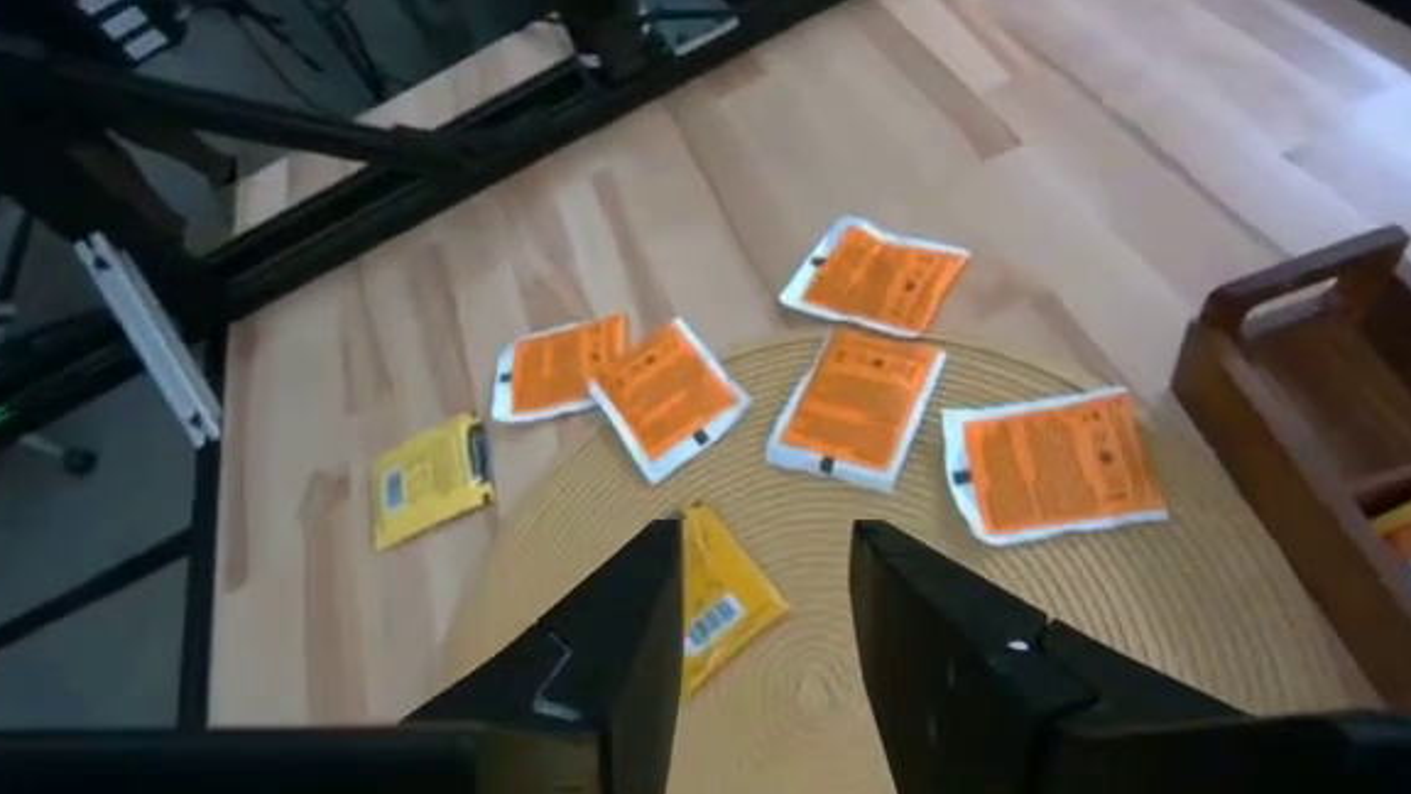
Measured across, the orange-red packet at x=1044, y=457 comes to 0.081 m.
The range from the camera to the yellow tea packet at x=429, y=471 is 0.461 m.
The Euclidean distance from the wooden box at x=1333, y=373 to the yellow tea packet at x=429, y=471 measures 0.443 m.
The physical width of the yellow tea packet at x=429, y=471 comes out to 0.074 m.
